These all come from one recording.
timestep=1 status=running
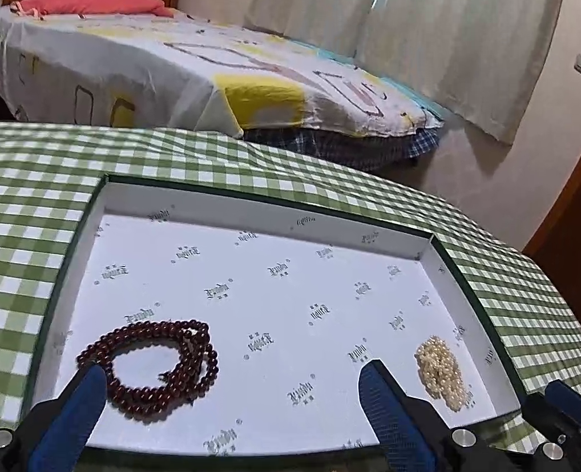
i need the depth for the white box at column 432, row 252 35.8 centimeters
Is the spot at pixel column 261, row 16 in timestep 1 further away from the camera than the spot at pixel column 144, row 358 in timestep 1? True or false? true
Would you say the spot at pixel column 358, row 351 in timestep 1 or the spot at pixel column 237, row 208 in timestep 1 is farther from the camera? the spot at pixel column 237, row 208 in timestep 1
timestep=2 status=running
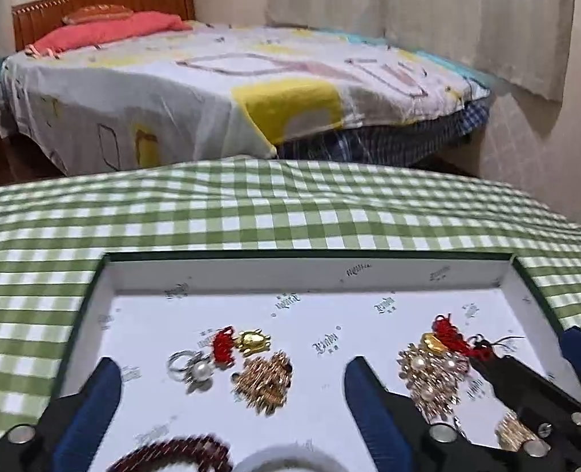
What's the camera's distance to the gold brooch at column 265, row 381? 18.5 centimeters
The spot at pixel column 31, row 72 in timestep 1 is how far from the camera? 82.4 centimeters
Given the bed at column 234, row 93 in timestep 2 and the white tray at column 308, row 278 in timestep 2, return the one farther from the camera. the bed
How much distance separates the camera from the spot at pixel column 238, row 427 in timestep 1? 16.3 centimeters
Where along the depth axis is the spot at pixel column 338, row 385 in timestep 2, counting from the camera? 19.2 centimeters
